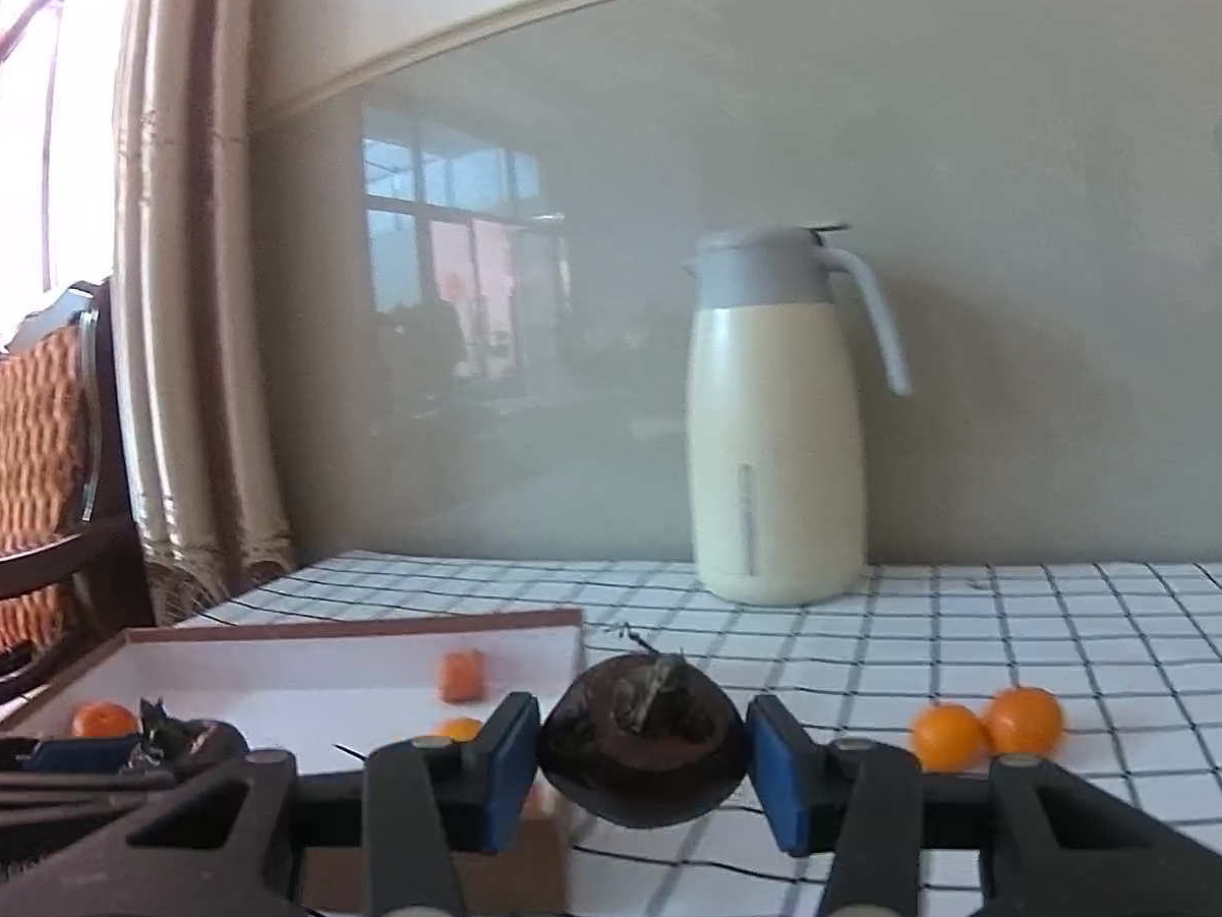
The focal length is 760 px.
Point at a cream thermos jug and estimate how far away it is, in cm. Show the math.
Position in the image: (772, 411)
Edge pixels: (798, 228), (798, 603)
Apparent span = 603 - 228 = 375 px
Actual span ≈ 26.9 cm
Distance from the camera = focal length · actual span / apparent span = 760 · 26.9 / 375 = 54.5 cm
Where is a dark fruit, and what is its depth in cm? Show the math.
Position in the image: (642, 742)
Edge pixels: (570, 686), (722, 801)
Apparent span = √((722 - 570)² + (801 - 686)²) = 191 px
Actual span ≈ 3.4 cm
Distance from the camera = focal length · actual span / apparent span = 760 · 3.4 / 191 = 13.5 cm
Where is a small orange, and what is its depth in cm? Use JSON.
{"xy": [947, 738], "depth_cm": 30.7}
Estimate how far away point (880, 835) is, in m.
0.072
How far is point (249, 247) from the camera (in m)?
0.755
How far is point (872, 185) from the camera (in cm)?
56.1
